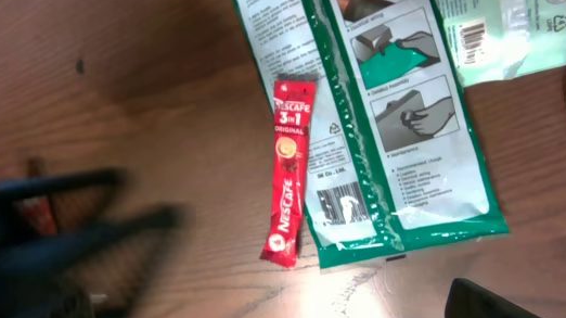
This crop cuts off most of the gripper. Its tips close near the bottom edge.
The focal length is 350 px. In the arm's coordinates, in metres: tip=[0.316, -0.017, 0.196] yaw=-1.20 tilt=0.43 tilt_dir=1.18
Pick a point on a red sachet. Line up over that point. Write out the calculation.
Red sachet: at (295, 92)
Spot straight below the gripper: (342, 197)
Gap right in the image ≈ -0.038 m
Gap up in the image ≈ 0.080 m
Image right, in the arm's axes = (cos(yaw), sin(yaw)) = (cos(-1.20), sin(-1.20)) = (0.362, -0.932)
Image up, in the arm's axes = (-sin(yaw), cos(yaw)) = (0.932, 0.362)
Move = gap right · image right + gap up · image up = -0.038 · (0.362, -0.932) + 0.080 · (0.932, 0.362) = (0.061, 0.064) m
Goal = tip + move = (0.316, -0.017) + (0.061, 0.064) = (0.377, 0.047) m
Distance to move = √(0.061² + 0.064²) = 0.088 m
Lined up before moving (within 0.02 m)? 0.088 ≥ 0.02, so no
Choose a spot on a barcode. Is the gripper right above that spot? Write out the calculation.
Barcode: at (344, 206)
Spot straight below the gripper: (342, 197)
Gap right in the image ≈ 0.001 m
Gap up in the image ≈ -0.008 m
Image right, in the arm's axes = (cos(yaw), sin(yaw)) = (cos(-1.20), sin(-1.20)) = (0.362, -0.932)
Image up, in the arm's axes = (-sin(yaw), cos(yaw)) = (0.932, 0.362)
Move = gap right · image right + gap up · image up = 0.001 · (0.362, -0.932) + (-0.008) · (0.932, 0.362) = (-0.007, -0.004) m
Goal = tip + move = (0.316, -0.017) + (-0.007, -0.004) = (0.309, -0.021) m
Distance to move = √((-0.007)² + (-0.004)²) = 0.008 m
Lined up (within 0.02 m)? 0.008 < 0.02, so yes
